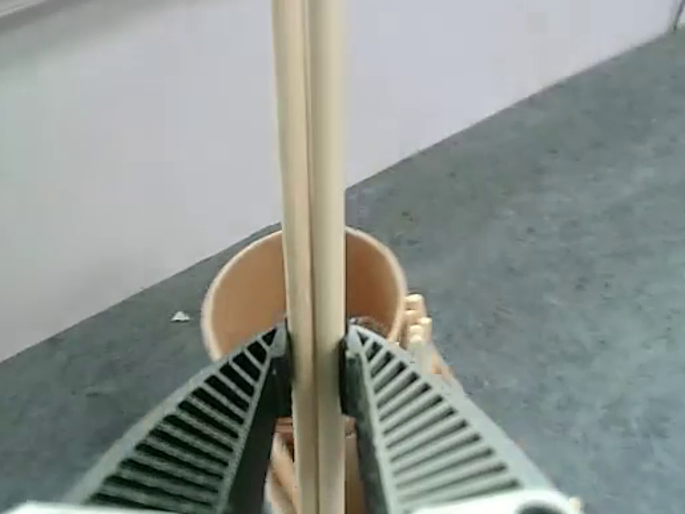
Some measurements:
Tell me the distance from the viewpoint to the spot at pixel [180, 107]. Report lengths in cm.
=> 41.4
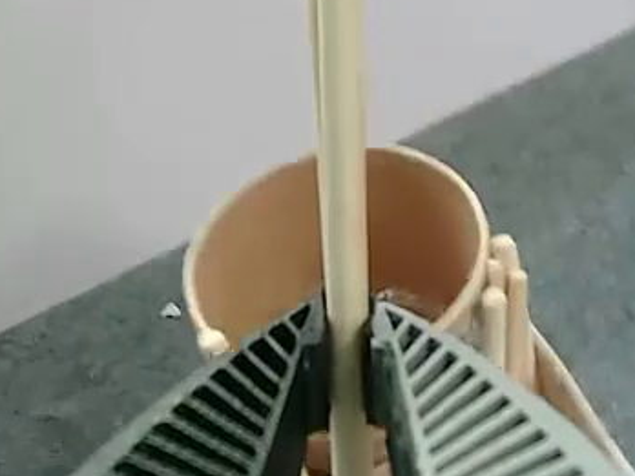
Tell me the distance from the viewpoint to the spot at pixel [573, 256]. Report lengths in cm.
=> 41.5
